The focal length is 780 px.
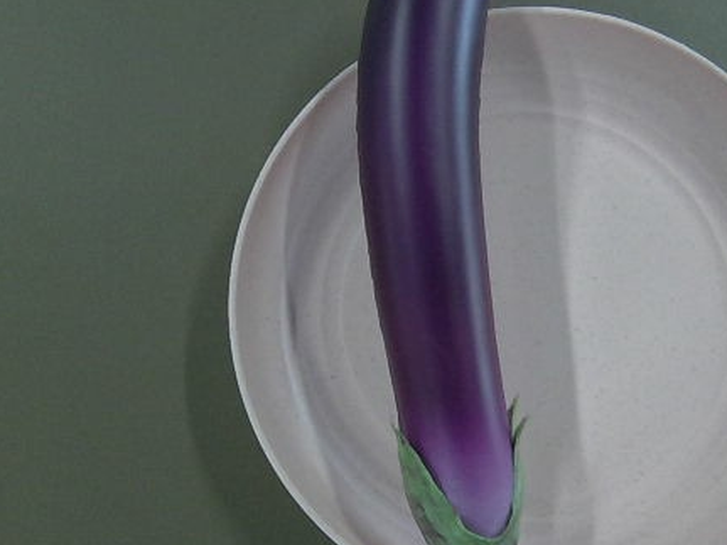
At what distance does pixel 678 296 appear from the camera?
1.005 feet

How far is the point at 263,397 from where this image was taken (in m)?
0.283

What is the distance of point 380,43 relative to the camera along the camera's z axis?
0.269 metres

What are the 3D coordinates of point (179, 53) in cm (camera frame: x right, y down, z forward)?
(-7.6, -9.0, 33.5)

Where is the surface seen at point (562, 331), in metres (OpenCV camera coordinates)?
(0.078, 0.023, 0.305)

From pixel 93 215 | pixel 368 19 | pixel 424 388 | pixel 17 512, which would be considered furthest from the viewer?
pixel 93 215

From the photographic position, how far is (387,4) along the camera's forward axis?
273 millimetres

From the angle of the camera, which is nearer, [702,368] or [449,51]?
[449,51]

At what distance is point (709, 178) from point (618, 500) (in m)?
0.132

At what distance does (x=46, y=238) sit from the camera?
12.61 inches

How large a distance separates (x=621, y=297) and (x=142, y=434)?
195mm

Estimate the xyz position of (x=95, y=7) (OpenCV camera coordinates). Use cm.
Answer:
(-11.1, -11.0, 33.9)

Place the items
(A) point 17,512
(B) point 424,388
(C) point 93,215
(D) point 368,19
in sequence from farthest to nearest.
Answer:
(C) point 93,215
(A) point 17,512
(D) point 368,19
(B) point 424,388

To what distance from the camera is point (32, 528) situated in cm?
29.9

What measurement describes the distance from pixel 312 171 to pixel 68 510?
160 millimetres

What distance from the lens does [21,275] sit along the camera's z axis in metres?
0.317

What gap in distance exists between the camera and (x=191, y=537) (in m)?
0.297

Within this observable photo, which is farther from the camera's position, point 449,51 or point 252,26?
point 252,26

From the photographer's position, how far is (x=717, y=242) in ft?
1.011

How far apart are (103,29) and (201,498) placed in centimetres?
19.6

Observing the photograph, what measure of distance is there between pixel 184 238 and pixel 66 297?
51 mm

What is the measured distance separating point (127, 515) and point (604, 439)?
185 mm
